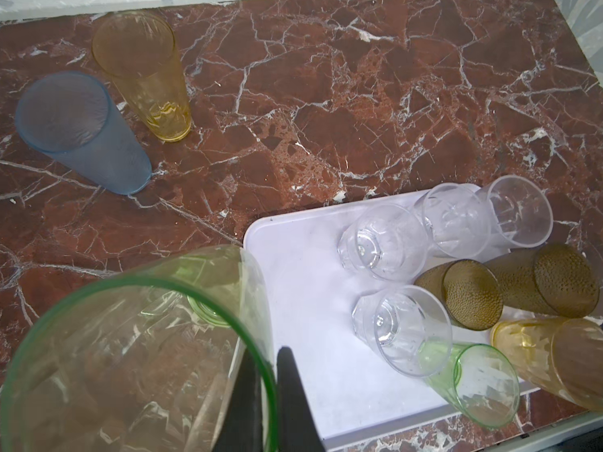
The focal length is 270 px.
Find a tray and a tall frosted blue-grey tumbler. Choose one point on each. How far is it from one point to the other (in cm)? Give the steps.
Tray: pixel (367, 402), depth ≈ 34.0 cm
Tall frosted blue-grey tumbler: pixel (107, 153), depth ≈ 27.8 cm
Difference across the image ≈ 40.2 cm
Depth difference = 34.0 − 27.8 = 6.2 cm
Distance = √(difference across the image² + depth difference²) = √(40.2² + 6.2²) = 40.7 cm
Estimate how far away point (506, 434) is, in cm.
34.8
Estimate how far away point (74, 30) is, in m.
0.440
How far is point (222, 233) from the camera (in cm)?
37.9
